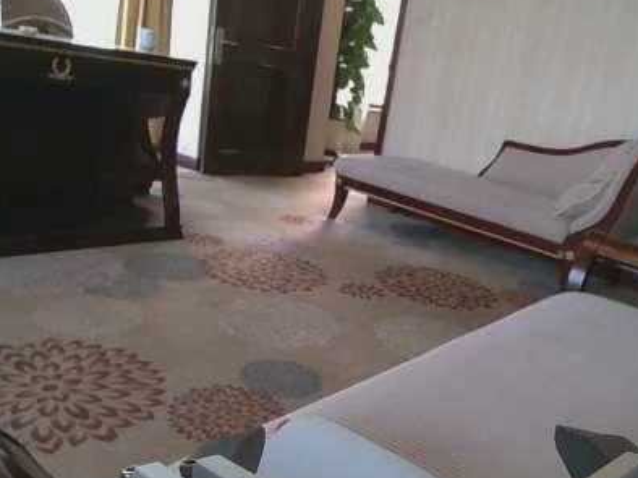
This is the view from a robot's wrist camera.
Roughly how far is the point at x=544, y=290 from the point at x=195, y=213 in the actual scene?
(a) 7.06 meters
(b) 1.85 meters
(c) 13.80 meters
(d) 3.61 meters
b
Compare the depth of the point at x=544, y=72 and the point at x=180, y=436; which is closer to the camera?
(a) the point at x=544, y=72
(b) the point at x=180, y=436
b
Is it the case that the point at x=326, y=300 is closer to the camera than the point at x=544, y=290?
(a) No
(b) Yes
b
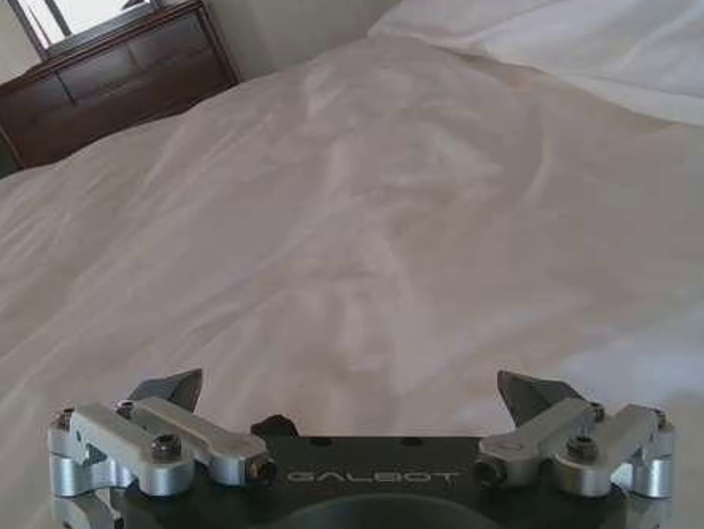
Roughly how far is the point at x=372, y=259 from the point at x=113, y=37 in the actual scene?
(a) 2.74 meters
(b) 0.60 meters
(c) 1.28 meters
a
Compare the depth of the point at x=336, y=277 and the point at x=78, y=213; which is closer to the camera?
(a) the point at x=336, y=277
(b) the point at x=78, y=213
a
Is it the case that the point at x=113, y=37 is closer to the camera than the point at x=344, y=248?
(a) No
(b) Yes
a
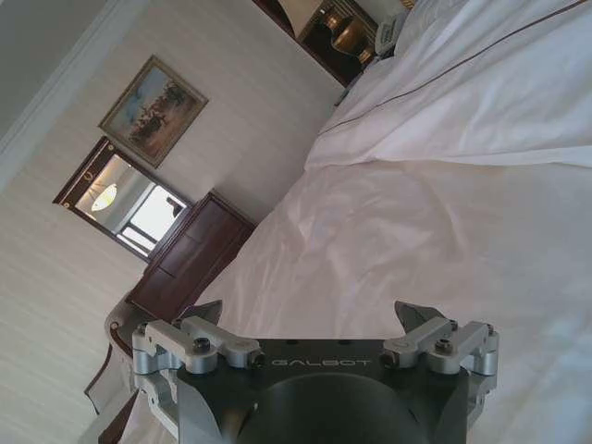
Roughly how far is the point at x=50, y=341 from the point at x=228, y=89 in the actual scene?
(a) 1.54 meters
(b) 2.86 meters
b
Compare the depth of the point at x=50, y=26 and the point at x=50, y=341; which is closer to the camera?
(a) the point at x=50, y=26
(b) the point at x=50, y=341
a
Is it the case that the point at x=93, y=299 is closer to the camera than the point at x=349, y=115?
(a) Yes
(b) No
b
